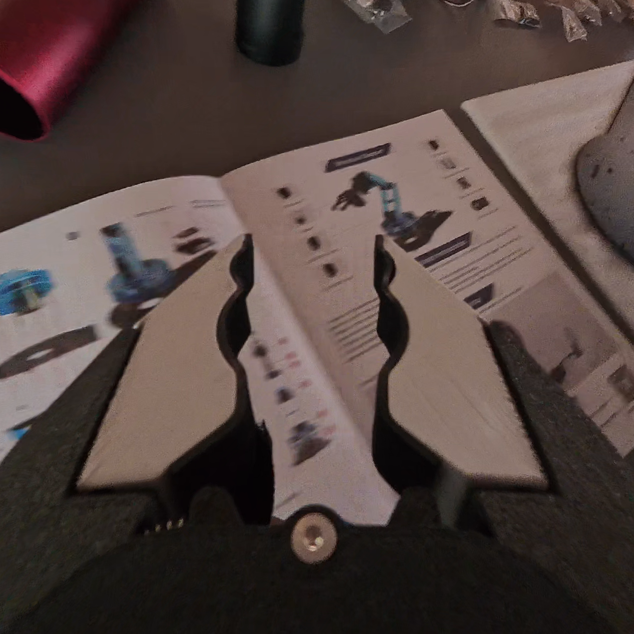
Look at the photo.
How far does the round silver screw located at 312,535 lie from the point of view of this shot?
A: 2 inches
B: 4 inches
A
How far does the spot at pixel 254,76 lie from the point of view of this shot?
A: 12 inches
B: 5 inches
C: 26 inches
D: 57 inches
A
How far does the spot at pixel 313,73 lie from the point of view of this shot?
A: 27 inches
B: 13 inches
C: 6 inches
B
How far does the spot at pixel 292,330 lie from the point of view of this shot?
A: 6 inches
B: 16 inches
C: 9 inches
D: 26 inches
C
How far does the spot at pixel 84,306 lie from the point of view of this shot?
A: 9 inches
B: 18 inches
A
How far does the spot at pixel 6,70 lie from the point of view of this shot?
A: 8 inches
B: 5 inches
A
depth of the spot at pixel 40,71
A: 4 inches
B: 2 inches
C: 8 inches
D: 16 inches
C
